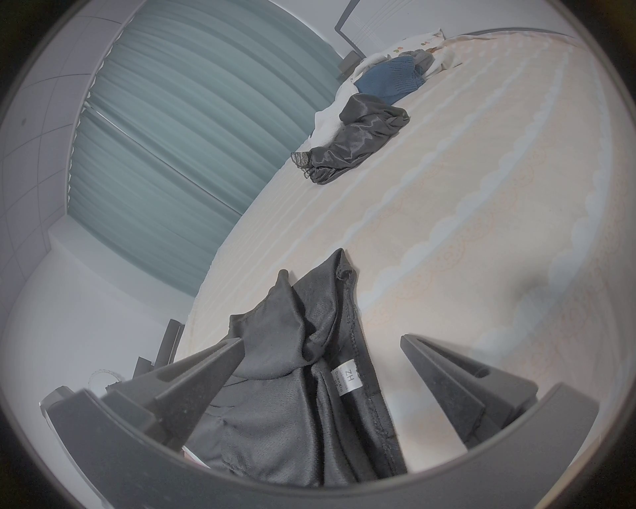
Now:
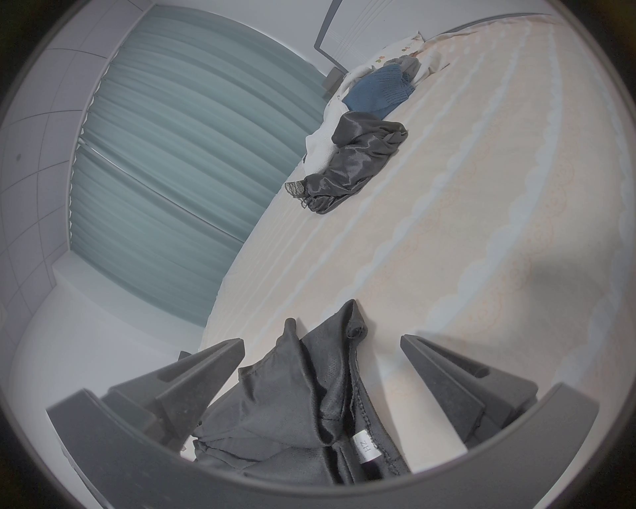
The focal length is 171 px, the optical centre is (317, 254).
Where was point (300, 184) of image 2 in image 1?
[305, 155]
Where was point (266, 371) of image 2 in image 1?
[256, 318]
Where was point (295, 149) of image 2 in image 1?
[304, 127]
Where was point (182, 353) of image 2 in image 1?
[172, 322]
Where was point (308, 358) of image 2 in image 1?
[298, 300]
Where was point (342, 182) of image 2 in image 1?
[344, 155]
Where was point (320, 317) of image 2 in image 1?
[311, 266]
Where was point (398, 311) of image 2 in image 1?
[378, 256]
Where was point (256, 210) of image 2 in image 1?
[258, 184]
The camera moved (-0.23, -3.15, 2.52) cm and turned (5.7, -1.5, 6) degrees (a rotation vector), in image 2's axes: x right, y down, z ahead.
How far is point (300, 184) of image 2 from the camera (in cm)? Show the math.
In image 1: (305, 155)
Lens distortion: too large to triangulate
Depth ≈ 31.0 cm
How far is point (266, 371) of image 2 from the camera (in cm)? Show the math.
In image 1: (256, 318)
Lens distortion: too large to triangulate
Depth ≈ 18.9 cm
